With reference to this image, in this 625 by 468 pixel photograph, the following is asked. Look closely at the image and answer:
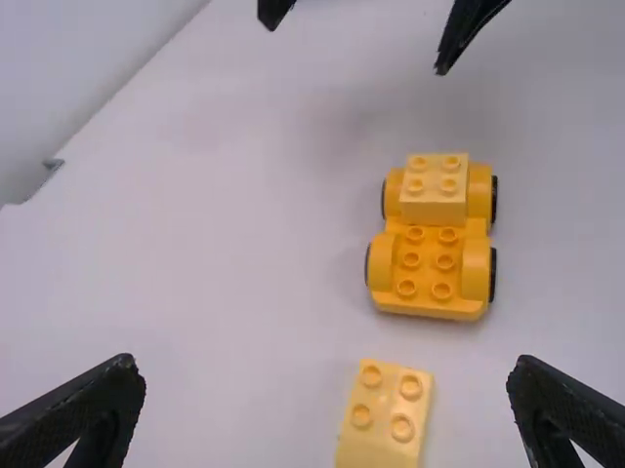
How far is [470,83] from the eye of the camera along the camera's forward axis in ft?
0.977

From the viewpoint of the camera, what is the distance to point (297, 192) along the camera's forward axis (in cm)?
27.7

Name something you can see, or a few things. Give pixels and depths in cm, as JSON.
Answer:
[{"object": "loose yellow block", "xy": [383, 414], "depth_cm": 15.2}]

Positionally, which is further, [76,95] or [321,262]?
[76,95]

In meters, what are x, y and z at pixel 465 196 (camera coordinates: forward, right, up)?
(0.183, 0.070, 0.020)

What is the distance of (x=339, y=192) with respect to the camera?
26.5 cm

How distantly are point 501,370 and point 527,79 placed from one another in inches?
8.79

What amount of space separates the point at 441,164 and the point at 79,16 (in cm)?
51.0

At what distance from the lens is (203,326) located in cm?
22.8

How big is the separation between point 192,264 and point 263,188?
0.077 m

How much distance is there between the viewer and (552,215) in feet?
0.680

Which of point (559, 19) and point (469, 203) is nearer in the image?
point (469, 203)

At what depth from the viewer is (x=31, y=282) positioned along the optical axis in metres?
0.301

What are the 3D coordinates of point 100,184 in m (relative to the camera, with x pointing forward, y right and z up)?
(0.364, -0.213, 0.051)

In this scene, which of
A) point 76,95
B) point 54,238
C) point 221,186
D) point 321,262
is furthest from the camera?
point 76,95

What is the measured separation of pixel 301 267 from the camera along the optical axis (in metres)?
0.235

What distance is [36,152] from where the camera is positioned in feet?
1.434

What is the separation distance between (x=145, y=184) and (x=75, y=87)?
0.240 meters
